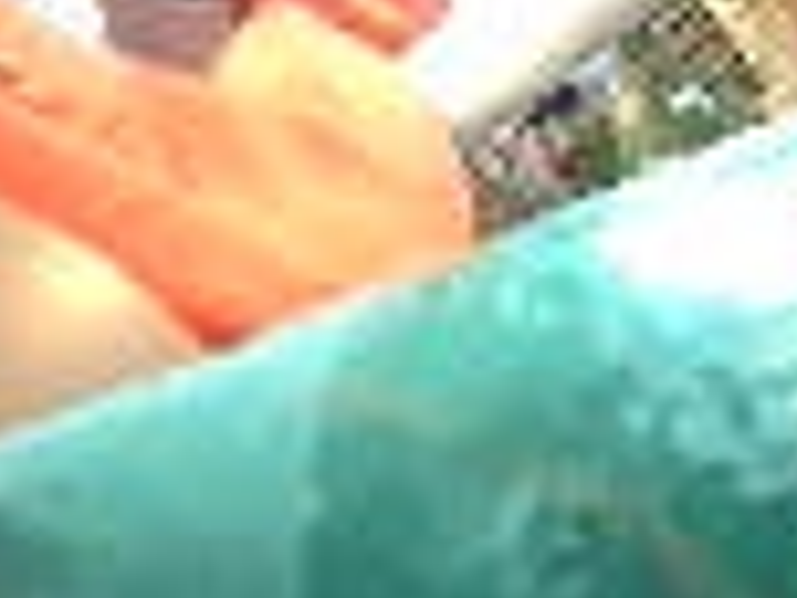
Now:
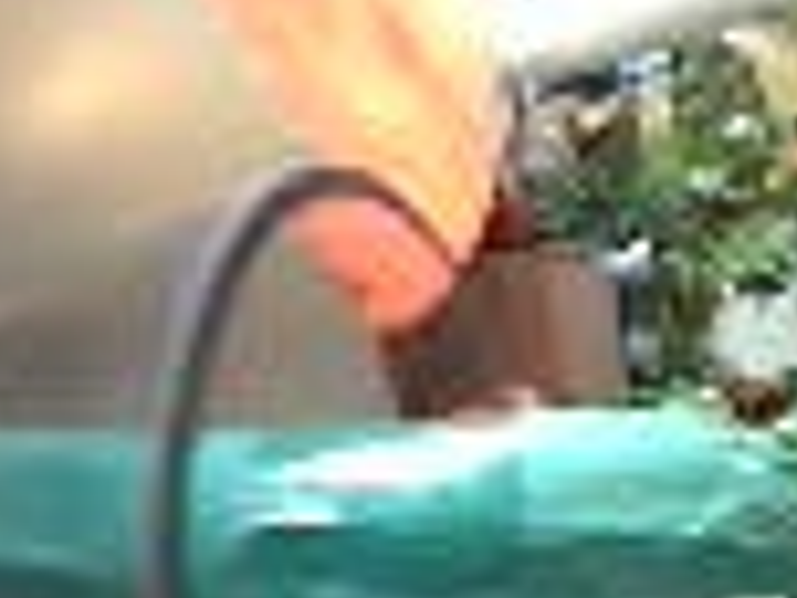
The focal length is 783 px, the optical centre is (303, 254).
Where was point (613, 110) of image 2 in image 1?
[580, 124]
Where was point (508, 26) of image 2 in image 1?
[445, 86]
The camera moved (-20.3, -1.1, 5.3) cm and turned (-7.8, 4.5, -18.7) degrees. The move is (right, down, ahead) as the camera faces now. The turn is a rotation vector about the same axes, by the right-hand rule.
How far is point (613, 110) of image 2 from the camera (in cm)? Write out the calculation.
In image 1: (580, 124)
Lens distortion: too large to triangulate
Estimated depth ≈ 403.8 cm
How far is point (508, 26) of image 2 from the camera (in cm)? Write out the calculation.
In image 1: (445, 86)
Lens distortion: too large to triangulate
Estimated depth ≈ 317.5 cm
